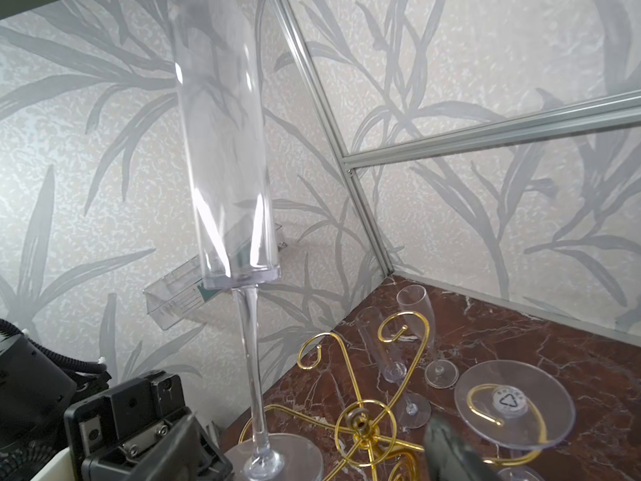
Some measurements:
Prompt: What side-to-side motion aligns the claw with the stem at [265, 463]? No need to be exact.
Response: 23 millimeters to the left or so.

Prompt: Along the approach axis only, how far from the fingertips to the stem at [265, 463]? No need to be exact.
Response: Roughly 40 millimeters ahead of the tips.

